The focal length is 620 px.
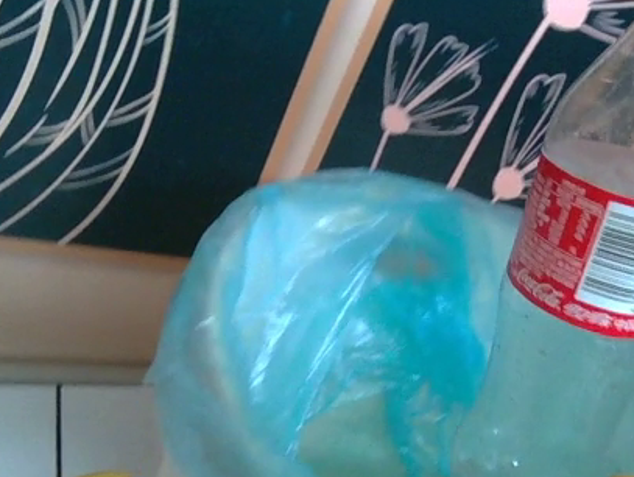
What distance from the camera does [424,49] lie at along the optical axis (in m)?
0.464

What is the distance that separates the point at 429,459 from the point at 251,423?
0.791ft

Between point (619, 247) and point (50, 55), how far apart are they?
1.157 ft

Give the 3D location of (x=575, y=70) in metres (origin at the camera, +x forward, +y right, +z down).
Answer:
(0.515, 0.219, -0.142)

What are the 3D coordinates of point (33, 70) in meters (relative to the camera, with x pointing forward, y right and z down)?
(0.398, -0.174, -0.103)

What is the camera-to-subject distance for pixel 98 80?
0.413 metres

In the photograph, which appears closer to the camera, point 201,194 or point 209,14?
point 209,14

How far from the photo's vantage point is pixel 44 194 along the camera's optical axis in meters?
0.452

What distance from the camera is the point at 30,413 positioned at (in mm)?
481

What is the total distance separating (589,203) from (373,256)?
17.1 cm

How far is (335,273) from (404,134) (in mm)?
210

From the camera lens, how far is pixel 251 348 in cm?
32.1

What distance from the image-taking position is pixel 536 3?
465 mm

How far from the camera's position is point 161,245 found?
50.8 centimetres

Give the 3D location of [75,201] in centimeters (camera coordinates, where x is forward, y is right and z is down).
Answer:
(46.2, -17.4, -2.6)

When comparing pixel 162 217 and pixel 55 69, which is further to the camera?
pixel 162 217

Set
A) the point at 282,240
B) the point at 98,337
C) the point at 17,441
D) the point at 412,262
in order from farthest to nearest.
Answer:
the point at 98,337 → the point at 17,441 → the point at 412,262 → the point at 282,240

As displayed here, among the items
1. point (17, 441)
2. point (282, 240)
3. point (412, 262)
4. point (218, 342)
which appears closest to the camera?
point (218, 342)

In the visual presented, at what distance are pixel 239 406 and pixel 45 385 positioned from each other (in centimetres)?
39.1

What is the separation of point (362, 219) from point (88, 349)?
0.344 m

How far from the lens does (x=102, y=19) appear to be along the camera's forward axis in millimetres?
391

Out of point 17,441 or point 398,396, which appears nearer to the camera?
point 398,396

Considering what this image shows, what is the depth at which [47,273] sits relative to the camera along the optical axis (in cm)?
49.4
